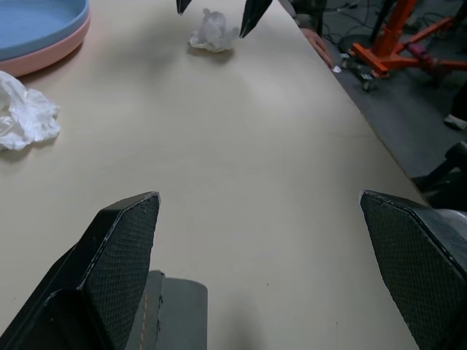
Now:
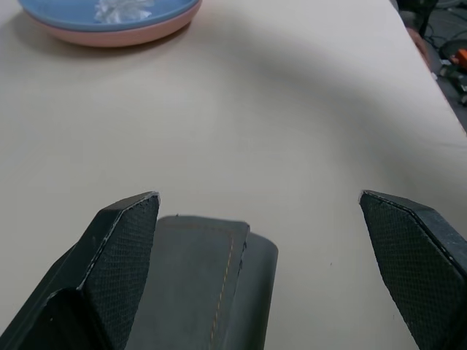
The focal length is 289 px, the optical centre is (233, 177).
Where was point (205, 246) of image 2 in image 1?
hidden
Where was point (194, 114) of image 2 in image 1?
[95, 146]
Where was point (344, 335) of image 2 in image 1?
out of view
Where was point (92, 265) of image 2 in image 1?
on the gripper
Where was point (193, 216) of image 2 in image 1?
hidden
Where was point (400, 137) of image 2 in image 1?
[312, 136]
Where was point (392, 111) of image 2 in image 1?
[301, 111]
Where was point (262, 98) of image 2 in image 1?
[170, 116]
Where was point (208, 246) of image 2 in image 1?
hidden
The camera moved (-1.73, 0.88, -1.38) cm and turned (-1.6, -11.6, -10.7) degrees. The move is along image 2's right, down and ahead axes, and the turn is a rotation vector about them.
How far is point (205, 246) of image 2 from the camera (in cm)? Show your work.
Match in image 1: hidden, so can't triangulate
Depth by eye ≈ 12.5 cm
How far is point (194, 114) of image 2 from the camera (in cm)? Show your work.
Match in image 1: (95, 146)
Lens distortion: small
With the camera's turn undone = (95, 146) rotated by (1.6, 11.6, 10.7) degrees = (169, 122)
Parallax in x = 169 - 194 = -25 px
Pixels from centre = 169 - 233 = -64 px
Depth = (focal length × move right - pixels from centre × move ahead) / parallax = (289 × (-1.73) - (-64) × (-1.38)) / (-25) = (-499.97 - 88.32) / (-25) = -588.29 / (-25) = 23.5 cm
